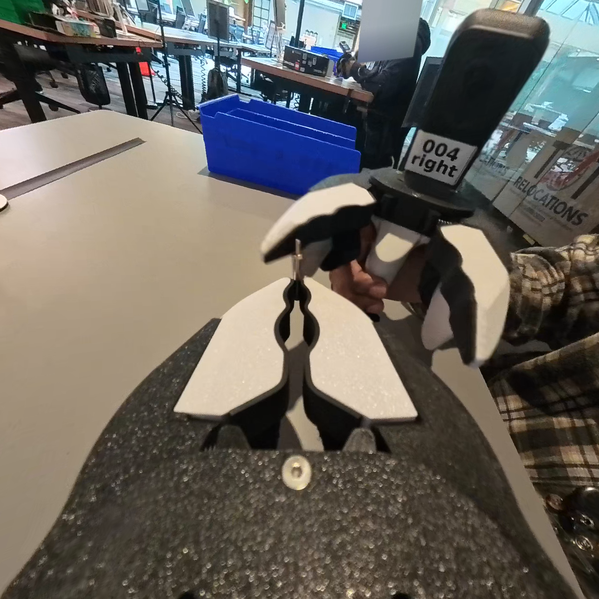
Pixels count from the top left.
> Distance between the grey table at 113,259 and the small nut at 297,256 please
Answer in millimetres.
About 250 millimetres
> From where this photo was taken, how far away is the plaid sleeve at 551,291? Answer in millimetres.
About 290 millimetres
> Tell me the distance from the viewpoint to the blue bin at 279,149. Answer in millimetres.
About 435 millimetres
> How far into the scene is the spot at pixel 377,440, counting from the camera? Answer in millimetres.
About 60 millimetres
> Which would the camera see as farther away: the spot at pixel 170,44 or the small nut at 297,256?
The spot at pixel 170,44
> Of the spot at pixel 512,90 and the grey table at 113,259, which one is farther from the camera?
The grey table at 113,259
